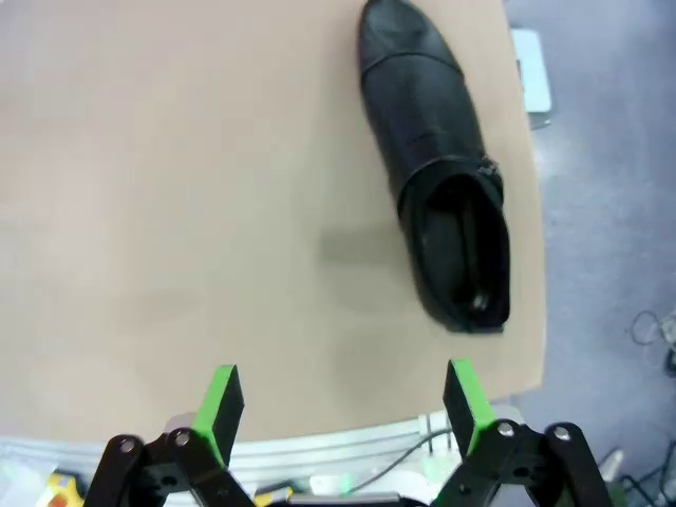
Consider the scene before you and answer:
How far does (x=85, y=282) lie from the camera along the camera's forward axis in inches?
13.34

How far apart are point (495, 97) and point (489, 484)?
1.031ft

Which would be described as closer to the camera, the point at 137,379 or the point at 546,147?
the point at 137,379

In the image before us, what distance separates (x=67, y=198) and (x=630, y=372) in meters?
2.035

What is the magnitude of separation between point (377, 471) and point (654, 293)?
153.1cm

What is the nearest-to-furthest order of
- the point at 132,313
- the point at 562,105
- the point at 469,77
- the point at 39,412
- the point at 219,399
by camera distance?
the point at 219,399 → the point at 469,77 → the point at 132,313 → the point at 39,412 → the point at 562,105

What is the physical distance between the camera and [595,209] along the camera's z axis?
120.4 cm

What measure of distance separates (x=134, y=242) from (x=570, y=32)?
1.530m

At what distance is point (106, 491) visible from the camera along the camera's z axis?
0.071 metres

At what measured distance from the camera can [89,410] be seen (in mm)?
377

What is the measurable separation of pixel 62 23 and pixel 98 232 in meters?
0.239

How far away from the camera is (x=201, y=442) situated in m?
0.091

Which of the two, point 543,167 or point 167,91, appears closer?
point 167,91

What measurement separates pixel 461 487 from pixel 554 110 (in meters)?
1.406

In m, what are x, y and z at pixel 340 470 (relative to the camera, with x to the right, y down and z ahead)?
(0.002, 0.337, 0.551)

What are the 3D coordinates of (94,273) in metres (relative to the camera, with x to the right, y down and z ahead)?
(-0.250, 0.013, 0.337)

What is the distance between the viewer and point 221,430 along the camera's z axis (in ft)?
0.347

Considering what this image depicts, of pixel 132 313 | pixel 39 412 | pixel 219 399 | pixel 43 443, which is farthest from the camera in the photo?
pixel 43 443

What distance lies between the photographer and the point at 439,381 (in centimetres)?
36.4

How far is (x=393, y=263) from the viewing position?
335 millimetres

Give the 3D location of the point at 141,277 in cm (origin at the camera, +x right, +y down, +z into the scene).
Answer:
(-19.2, 1.7, 33.8)

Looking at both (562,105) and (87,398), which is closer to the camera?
(87,398)

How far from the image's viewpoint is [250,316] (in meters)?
0.346
